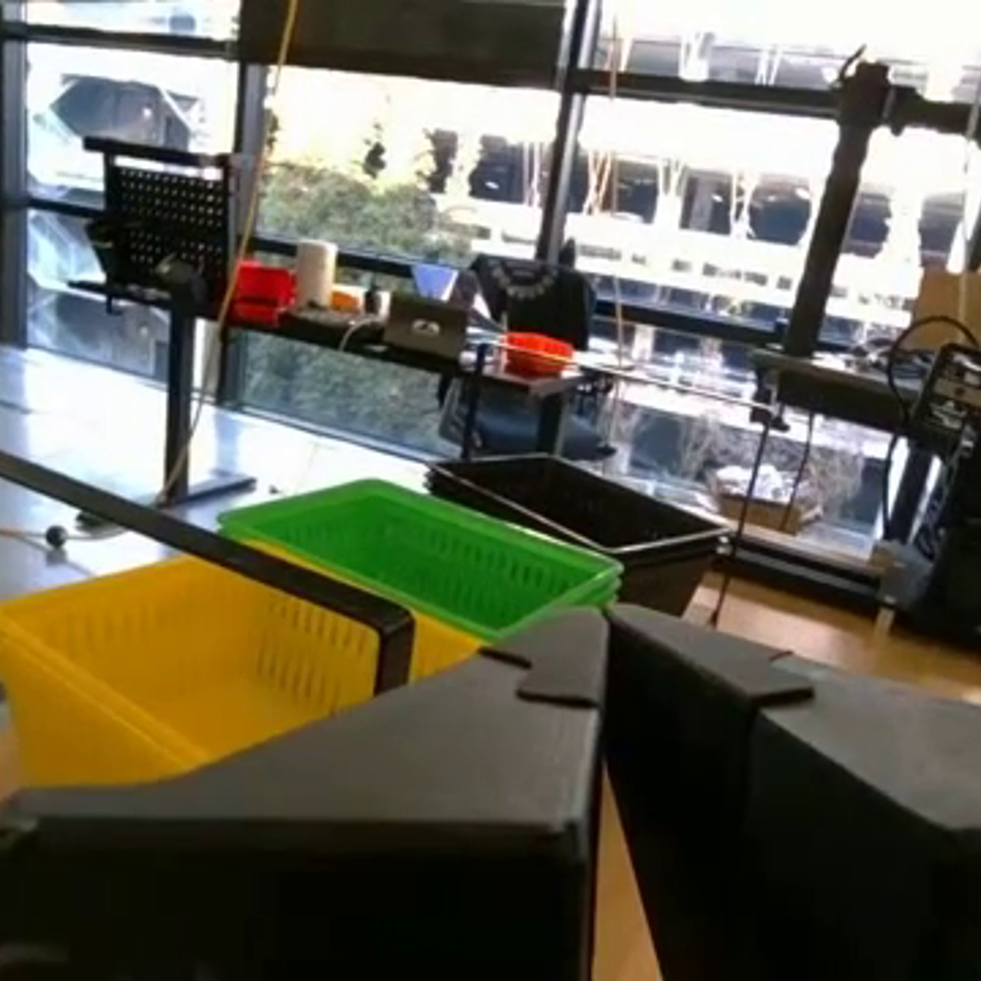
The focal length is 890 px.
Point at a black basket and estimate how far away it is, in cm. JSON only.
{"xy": [647, 549], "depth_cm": 48.6}
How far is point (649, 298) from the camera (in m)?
3.13
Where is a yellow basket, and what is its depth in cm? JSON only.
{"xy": [162, 663], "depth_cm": 36.2}
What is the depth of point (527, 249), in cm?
321.1
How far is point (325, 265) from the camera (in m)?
2.69
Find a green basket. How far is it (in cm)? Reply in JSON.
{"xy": [429, 554], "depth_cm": 47.8}
